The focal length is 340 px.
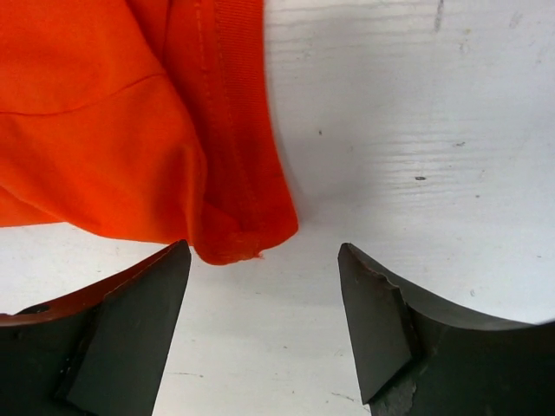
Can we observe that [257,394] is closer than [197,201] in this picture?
No

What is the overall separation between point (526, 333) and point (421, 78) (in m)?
0.124

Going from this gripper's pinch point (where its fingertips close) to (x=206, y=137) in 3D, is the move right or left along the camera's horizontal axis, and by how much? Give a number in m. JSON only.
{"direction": "left", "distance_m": 0.027}

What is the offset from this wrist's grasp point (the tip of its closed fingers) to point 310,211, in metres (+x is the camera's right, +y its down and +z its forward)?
(0.023, -0.017, 0.025)

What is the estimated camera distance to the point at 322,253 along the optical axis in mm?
184

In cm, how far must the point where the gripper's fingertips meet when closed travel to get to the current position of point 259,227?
2.6

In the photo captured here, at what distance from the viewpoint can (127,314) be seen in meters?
0.088

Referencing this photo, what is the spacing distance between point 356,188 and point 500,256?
0.269 ft

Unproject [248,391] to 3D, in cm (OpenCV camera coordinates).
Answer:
(-2.1, 12.9, 24.5)

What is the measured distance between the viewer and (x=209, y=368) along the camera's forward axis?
24.0 cm

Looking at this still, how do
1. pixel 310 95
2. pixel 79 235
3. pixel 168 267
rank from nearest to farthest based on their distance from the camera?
pixel 168 267
pixel 310 95
pixel 79 235

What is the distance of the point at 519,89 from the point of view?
0.449 feet

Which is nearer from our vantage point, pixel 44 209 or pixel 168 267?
pixel 168 267

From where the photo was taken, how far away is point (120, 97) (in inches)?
5.73

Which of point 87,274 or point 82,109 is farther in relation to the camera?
point 87,274

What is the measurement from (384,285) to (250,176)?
9.0 cm

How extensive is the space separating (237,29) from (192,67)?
0.024 metres

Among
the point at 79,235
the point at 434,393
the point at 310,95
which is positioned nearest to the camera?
the point at 434,393

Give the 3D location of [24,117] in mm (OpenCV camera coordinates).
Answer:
(-117, -44, 156)

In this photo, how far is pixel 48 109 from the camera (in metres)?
0.153

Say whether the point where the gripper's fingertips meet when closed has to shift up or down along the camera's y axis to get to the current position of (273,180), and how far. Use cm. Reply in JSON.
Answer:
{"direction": "up", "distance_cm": 3.2}

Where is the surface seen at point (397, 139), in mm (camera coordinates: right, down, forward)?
(54, -33, 153)

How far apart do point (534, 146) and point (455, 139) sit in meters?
0.033

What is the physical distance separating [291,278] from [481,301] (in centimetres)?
10.4

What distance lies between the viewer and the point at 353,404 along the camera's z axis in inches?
9.25

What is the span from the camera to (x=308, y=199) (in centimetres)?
17.2

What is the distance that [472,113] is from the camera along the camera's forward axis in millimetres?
143
